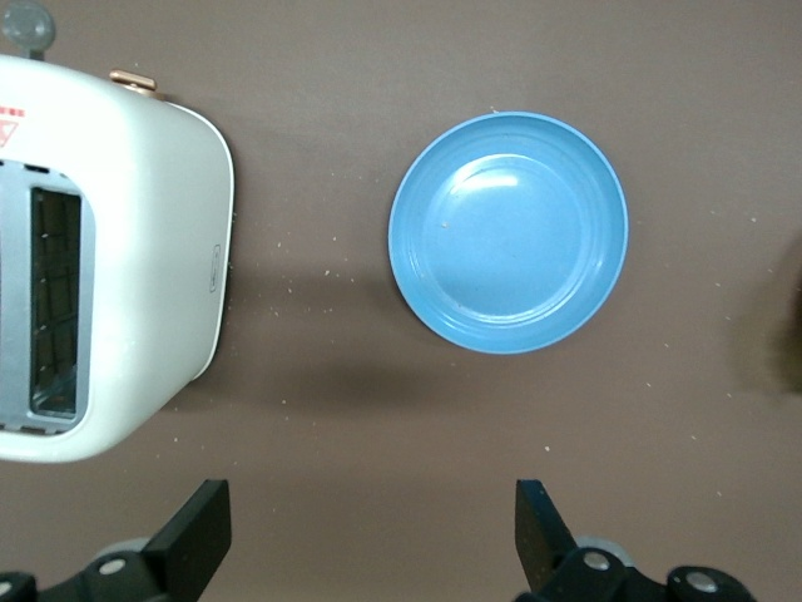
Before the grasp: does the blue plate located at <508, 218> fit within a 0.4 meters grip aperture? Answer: Yes
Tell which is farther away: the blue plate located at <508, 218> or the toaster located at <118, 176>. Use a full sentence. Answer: Comparing the toaster located at <118, 176> and the blue plate located at <508, 218>, the more distant object is the blue plate.
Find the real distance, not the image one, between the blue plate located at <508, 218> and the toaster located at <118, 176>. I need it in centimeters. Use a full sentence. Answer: The Euclidean distance from the blue plate located at <508, 218> to the toaster located at <118, 176> measures 28.8 centimeters.
